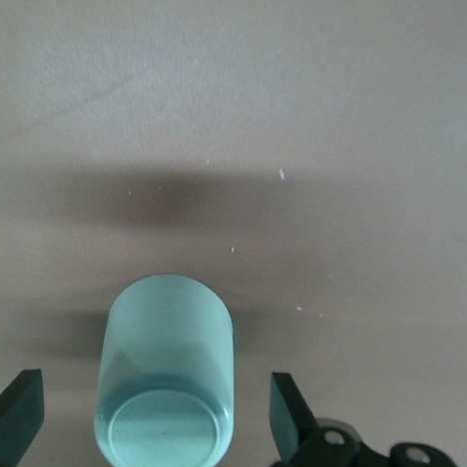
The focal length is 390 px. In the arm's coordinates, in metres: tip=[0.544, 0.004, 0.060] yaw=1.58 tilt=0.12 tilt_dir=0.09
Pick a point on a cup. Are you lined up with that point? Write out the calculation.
Cup: at (167, 374)
Where the gripper would land: (160, 381)
Gap right in the image ≈ 0.004 m
Gap up in the image ≈ 0.015 m
Image right, in the arm's axes = (cos(yaw), sin(yaw)) = (cos(1.58), sin(1.58)) = (-0.009, 1.000)
Image up, in the arm's axes = (-sin(yaw), cos(yaw)) = (-1.000, -0.009)
Move = gap right × image right + gap up × image up = 0.004 × (-0.009, 1.000) + 0.015 × (-1.000, -0.009) = (-0.015, 0.004) m
New position = tip + move = (0.544, 0.004) + (-0.015, 0.004) = (0.529, 0.008) m
Length of the move = √((-0.015)² + 0.004²) = 0.016 m
Lined up (within 0.02 m)? 0.016 < 0.02, so yes
